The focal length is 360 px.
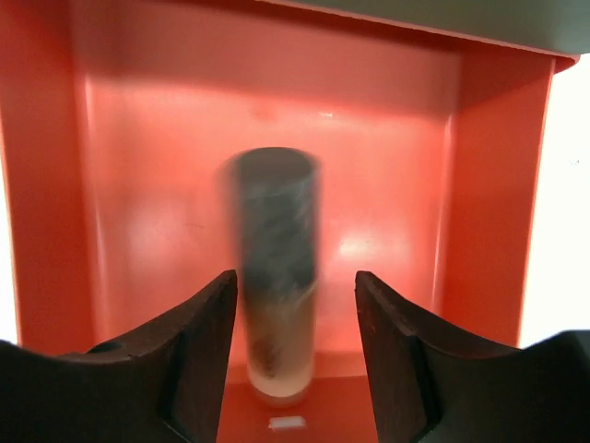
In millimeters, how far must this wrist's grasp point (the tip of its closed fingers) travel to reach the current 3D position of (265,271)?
16

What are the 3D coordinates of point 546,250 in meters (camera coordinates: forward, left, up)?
(0.290, -0.200, -0.021)

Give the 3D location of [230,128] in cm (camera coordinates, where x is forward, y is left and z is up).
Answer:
(16.7, 3.2, 4.4)

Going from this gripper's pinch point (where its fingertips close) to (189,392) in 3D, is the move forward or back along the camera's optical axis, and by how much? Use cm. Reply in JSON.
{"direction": "back", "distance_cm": 6.6}

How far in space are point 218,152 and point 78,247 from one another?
71mm

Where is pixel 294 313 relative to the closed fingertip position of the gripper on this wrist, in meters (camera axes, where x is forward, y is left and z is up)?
(0.016, 0.000, -0.017)

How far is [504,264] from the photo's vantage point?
0.159m

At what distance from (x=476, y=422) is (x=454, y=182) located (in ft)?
0.515

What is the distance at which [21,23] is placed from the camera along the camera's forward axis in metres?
0.115

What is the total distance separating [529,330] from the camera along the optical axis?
0.287 metres

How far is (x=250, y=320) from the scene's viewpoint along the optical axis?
166 millimetres

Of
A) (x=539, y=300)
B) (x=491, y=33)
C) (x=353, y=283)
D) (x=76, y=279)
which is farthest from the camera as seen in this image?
(x=539, y=300)

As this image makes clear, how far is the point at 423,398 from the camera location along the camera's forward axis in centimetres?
6.8

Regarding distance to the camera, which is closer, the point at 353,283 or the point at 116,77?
the point at 116,77

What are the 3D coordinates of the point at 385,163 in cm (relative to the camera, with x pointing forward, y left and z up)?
(18.5, -4.4, 3.1)

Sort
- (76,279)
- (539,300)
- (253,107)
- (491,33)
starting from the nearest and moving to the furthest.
(491,33), (76,279), (253,107), (539,300)

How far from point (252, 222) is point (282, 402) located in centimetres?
8.6

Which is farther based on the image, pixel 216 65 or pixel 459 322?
pixel 459 322

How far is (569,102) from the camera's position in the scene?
293 mm

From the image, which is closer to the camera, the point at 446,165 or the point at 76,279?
the point at 76,279

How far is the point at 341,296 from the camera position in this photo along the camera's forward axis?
187 mm

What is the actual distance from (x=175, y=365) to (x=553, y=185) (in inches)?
12.73

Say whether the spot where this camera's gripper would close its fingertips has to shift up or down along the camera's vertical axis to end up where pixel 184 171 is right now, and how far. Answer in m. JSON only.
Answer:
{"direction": "up", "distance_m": 0.047}

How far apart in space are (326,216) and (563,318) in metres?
0.246

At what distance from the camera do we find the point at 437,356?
0.203 feet

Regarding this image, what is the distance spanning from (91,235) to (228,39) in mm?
105

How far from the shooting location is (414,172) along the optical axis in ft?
0.621
